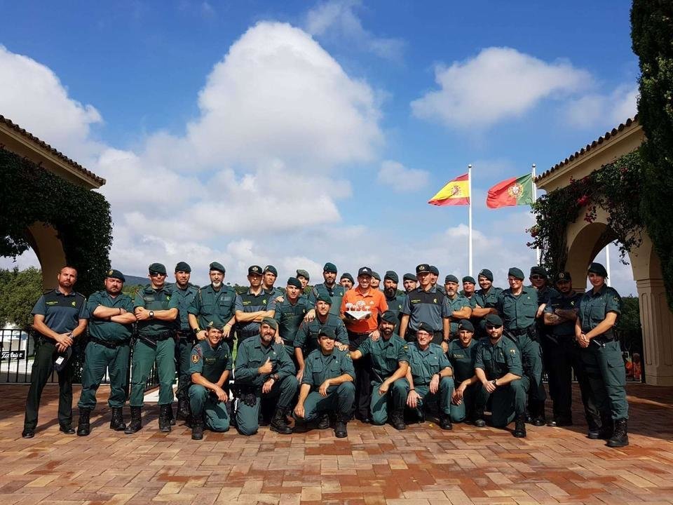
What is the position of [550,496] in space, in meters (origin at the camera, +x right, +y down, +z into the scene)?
(1.66, 1.89, 3.69)

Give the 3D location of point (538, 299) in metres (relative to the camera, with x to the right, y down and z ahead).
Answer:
(2.83, 0.66, 6.66)

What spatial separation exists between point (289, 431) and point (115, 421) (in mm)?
2175

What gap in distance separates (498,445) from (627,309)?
22.1 metres

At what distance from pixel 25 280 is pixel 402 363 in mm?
33531

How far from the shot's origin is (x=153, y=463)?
454 centimetres

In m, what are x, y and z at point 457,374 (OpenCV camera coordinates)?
(1.68, 1.69, 6.63)

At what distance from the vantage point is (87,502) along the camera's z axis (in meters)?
3.56

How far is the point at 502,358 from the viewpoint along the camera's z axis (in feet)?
19.3

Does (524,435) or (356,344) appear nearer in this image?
(524,435)

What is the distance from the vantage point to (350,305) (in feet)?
21.9

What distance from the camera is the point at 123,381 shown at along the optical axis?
229 inches

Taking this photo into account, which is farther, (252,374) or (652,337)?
(652,337)

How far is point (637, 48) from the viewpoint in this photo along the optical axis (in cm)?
616

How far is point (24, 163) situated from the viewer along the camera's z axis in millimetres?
10234

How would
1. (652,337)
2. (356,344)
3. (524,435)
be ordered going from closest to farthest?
1. (524,435)
2. (356,344)
3. (652,337)

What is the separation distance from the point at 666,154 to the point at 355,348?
4.57 meters

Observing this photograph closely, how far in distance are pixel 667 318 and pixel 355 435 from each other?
26.4ft

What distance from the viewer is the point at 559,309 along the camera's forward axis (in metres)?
6.22

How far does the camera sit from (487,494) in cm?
372

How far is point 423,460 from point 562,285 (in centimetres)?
320

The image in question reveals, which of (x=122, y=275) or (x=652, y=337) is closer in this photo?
(x=122, y=275)

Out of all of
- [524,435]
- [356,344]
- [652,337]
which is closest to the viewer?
[524,435]
